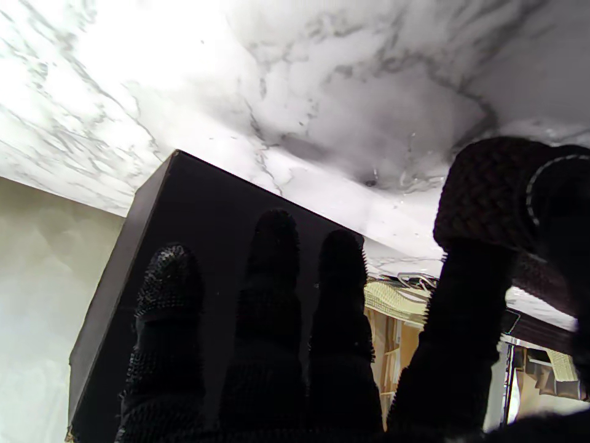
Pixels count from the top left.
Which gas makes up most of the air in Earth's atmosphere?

Nitrogen makes up most of the air in Earth's atmosphere.

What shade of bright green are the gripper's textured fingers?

They aren't green; they're black.

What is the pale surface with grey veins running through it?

It is a marble-patterned surface, like a tabletop or counter.

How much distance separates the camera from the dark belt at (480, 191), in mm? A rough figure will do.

Roughly 88 mm.

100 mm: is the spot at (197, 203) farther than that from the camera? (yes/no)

yes

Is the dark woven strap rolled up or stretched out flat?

Rolled up

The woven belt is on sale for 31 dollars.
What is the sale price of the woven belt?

The woven belt's sale price is 31 dollars.

